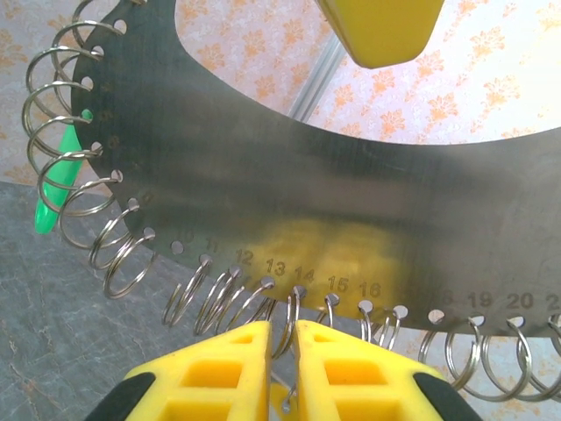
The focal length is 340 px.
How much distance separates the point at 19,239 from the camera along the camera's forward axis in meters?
0.406

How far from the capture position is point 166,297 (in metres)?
0.448

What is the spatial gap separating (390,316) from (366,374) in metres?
0.028

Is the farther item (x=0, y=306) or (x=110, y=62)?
(x=0, y=306)

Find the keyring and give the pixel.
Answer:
[288,326]

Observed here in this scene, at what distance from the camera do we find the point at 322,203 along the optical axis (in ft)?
0.305

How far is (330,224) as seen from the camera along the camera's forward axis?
0.308 feet

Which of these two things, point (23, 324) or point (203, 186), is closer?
point (203, 186)

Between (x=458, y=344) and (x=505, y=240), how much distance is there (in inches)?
21.67

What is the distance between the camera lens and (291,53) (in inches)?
28.77

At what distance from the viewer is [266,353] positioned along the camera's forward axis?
0.247 feet

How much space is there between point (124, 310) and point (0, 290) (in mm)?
119

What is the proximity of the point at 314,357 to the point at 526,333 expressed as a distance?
0.200ft

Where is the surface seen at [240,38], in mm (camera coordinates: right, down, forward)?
(-82, -321, 646)

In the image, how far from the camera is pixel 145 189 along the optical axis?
0.101m

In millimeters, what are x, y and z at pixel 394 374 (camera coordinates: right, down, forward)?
(21, 31, 64)

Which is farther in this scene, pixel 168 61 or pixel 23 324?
pixel 23 324

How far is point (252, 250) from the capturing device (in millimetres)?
99
